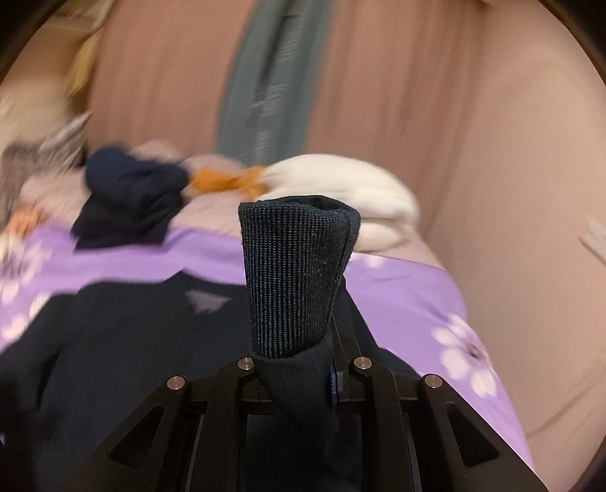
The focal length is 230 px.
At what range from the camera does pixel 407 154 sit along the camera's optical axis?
1.08 meters

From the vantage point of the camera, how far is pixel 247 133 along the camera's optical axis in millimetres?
1026

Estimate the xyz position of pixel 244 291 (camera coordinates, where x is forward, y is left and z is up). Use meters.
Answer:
(0.444, 0.113, -0.063)

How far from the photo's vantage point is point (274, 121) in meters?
1.00

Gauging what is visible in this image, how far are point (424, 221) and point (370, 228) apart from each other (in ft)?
2.84

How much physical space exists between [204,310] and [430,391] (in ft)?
1.24

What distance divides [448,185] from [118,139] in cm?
199.4

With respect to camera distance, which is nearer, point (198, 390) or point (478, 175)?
point (198, 390)

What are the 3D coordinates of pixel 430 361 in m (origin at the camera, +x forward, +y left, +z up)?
(0.390, -0.261, -0.208)

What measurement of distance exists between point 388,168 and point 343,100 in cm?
43.4

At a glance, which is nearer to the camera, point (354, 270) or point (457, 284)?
point (354, 270)

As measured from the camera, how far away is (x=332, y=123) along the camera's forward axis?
101.1cm

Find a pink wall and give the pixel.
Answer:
(511, 189)

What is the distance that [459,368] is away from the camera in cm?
37.4

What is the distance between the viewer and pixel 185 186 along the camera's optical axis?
0.54 meters

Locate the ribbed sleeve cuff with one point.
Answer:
[292, 272]

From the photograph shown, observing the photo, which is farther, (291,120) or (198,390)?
(291,120)

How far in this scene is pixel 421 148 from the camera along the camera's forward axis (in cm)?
106.3

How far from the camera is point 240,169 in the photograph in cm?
109.2
